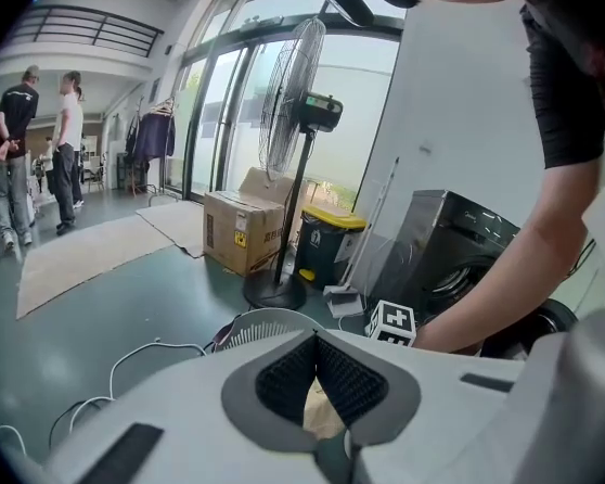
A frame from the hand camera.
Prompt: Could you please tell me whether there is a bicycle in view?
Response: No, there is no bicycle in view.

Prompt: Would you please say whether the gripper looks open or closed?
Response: It looks partly open.

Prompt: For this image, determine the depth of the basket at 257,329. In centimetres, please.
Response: 49.3 cm

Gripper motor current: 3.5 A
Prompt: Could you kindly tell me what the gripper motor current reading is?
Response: The gripper motor current reading is 3.5 A.

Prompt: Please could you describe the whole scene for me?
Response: The view looks past a pale gripper with dark padded jaws into a bright room with a grey-green floor and tall glass doors. A standing fan, a cardboard box, a bin and a dark washing machine are by the doors and wall, and someone's arm reaches in from the right. Two people are standing in the background on the left, near some clothes on a rack.

